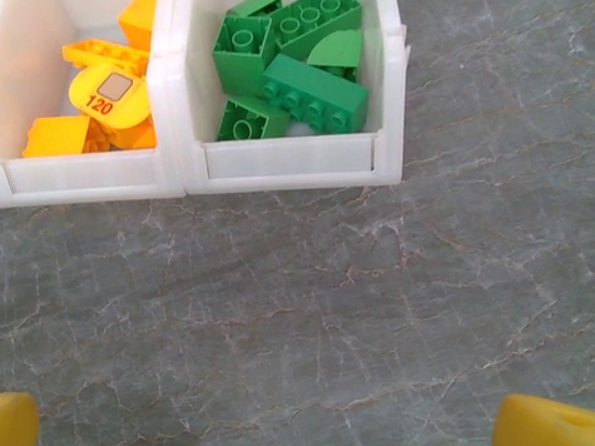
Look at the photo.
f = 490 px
[INFO] range to the blocky green lego at (320, 99) from gripper tips: 22.7 cm.
